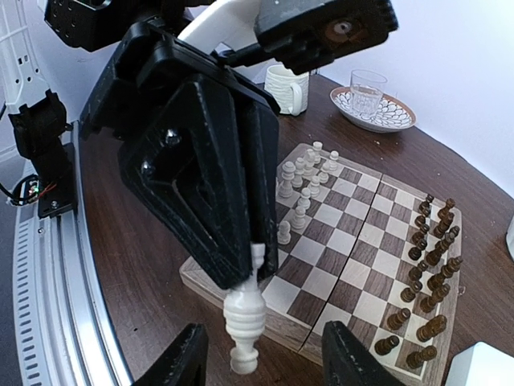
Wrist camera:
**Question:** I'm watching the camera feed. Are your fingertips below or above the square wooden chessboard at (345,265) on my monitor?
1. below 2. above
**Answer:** 1

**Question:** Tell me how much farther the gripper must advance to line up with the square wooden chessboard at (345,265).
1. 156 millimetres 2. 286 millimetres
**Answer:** 1

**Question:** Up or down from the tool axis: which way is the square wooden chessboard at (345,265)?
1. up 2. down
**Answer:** 2

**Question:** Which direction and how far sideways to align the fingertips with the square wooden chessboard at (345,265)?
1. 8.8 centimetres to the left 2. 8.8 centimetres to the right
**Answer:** 2

